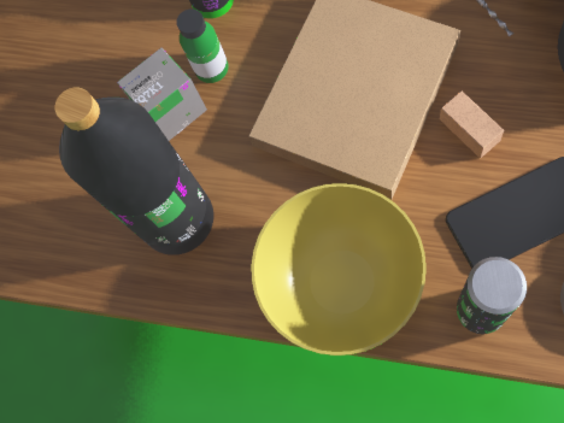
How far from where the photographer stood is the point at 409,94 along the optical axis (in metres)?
0.879

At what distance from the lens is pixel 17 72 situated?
992mm

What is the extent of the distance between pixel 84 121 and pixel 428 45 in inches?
17.58

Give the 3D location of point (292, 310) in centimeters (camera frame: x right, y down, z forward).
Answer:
(1.1, 10.5, 83.6)

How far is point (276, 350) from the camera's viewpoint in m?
1.481

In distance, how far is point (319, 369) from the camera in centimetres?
146.0

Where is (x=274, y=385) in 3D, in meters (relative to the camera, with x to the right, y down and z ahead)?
(-0.014, 0.322, 1.463)

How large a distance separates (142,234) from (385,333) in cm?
26.9

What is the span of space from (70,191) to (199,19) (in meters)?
0.258

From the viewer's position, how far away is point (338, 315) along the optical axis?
0.845 m

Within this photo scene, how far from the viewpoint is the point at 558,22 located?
3.007 ft

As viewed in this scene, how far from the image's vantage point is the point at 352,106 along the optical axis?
34.80 inches

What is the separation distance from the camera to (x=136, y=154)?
664mm

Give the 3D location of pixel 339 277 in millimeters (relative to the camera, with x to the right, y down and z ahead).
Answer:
(63, 73, 857)

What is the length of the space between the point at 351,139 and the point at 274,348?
0.704m

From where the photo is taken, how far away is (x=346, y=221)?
85.6 centimetres
